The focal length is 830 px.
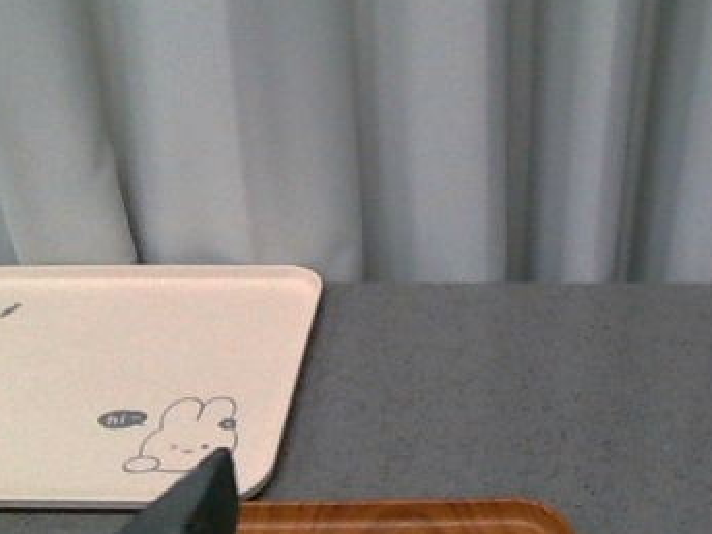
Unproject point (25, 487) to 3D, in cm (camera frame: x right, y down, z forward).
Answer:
(-19.8, 13.4, 51.7)

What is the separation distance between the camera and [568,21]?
0.607m

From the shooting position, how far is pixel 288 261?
70.4cm

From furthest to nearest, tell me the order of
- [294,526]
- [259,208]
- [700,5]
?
[259,208]
[700,5]
[294,526]

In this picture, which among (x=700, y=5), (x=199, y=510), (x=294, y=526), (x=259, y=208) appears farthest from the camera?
(x=259, y=208)

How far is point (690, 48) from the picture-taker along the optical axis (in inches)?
24.05

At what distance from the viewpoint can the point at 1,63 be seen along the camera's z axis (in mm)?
627

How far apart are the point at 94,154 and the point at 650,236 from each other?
0.463 m

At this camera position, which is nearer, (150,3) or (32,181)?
(150,3)

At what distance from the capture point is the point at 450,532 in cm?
45.3

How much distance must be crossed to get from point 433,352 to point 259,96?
23.1 centimetres

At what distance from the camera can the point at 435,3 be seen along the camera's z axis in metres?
0.590

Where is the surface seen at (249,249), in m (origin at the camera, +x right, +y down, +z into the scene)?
(-0.087, -0.014, 0.699)

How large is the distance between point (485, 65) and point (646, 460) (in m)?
0.304

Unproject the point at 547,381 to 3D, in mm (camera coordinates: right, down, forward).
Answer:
(136, 81, 571)

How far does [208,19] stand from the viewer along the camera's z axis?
60.2 cm

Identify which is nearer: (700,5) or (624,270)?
(700,5)

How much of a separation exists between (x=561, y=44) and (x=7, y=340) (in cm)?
48.2

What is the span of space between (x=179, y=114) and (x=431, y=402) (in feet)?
0.963

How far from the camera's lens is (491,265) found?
0.690 metres

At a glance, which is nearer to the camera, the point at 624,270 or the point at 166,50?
the point at 166,50

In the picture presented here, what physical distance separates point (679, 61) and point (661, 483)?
0.331 m

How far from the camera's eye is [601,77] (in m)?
0.609
